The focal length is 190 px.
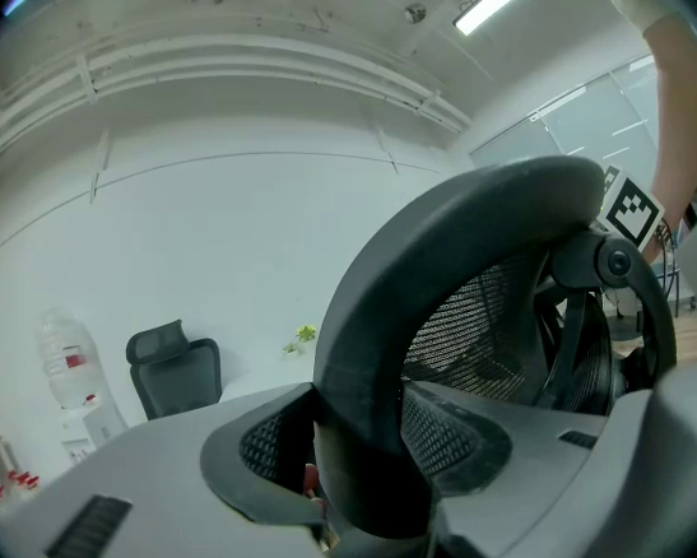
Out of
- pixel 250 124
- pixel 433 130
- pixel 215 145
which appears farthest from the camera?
pixel 433 130

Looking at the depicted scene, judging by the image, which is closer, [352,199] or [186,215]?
[186,215]

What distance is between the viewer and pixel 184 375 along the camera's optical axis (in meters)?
0.794

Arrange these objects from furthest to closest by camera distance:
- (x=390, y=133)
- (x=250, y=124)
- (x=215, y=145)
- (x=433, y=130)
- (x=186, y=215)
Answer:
(x=433, y=130) → (x=390, y=133) → (x=250, y=124) → (x=215, y=145) → (x=186, y=215)

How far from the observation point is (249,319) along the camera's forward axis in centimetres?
110.8

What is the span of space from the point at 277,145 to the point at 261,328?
155.7 cm

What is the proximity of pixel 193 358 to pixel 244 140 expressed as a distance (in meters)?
1.724

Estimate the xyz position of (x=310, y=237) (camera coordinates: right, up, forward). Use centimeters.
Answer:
(-28.6, 31.2, 142.9)

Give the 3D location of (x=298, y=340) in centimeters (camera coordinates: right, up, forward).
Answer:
(-30.8, -37.9, 113.9)

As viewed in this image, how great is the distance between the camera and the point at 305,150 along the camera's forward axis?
1634 mm

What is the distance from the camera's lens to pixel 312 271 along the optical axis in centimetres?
136.8

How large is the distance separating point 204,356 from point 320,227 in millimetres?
1165

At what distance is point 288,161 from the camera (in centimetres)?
152.8

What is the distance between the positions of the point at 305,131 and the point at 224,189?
1064mm

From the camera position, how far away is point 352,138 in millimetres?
1976

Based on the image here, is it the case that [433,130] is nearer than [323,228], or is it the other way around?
[323,228]

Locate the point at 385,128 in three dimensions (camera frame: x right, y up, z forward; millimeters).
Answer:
(504, 2165, 2364)

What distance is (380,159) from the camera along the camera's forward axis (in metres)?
2.067

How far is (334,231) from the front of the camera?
153.5 centimetres

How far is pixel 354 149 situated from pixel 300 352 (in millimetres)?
2074

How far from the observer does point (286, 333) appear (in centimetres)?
118.2

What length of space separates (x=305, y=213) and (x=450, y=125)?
2982 mm
